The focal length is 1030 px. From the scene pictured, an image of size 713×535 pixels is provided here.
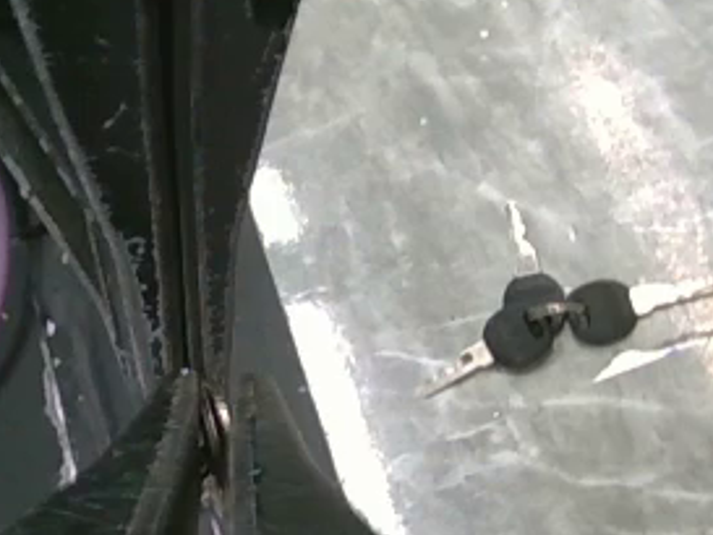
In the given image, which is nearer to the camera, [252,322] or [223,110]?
[223,110]

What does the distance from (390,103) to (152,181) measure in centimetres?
29.3

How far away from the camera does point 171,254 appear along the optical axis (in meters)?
0.156

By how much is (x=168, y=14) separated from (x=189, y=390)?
5.1 cm

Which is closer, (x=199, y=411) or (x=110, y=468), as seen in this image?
(x=110, y=468)

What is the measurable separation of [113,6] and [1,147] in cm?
6.3

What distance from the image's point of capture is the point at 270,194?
0.435 metres

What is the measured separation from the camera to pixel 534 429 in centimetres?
37.8

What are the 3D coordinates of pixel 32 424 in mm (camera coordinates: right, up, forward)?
(-139, -67, 427)

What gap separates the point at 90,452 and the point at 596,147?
0.236 metres

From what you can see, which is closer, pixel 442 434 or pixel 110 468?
pixel 110 468

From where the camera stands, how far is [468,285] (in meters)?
0.400

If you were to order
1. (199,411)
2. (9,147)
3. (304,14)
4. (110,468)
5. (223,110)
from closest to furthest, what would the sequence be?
(110,468) → (199,411) → (223,110) → (9,147) → (304,14)

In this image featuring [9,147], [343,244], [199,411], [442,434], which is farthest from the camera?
[343,244]

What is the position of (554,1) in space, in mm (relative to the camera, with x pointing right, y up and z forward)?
(80, 108, 427)

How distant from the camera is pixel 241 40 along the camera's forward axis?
0.144 metres

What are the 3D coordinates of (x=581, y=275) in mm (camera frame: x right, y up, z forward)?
(82, -3, 391)

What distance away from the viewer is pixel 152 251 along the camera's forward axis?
0.154 m

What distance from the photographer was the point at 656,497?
36.1 cm

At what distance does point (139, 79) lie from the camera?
141 mm

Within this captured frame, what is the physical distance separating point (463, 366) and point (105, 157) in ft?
0.863

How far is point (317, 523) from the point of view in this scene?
90 millimetres

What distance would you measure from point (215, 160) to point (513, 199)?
0.878 ft
